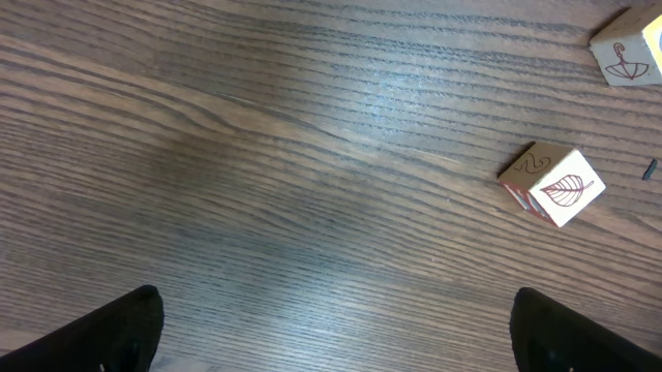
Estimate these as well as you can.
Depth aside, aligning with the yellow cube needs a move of 6 inches right and 2 inches up.
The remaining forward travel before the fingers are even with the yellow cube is 4 inches.
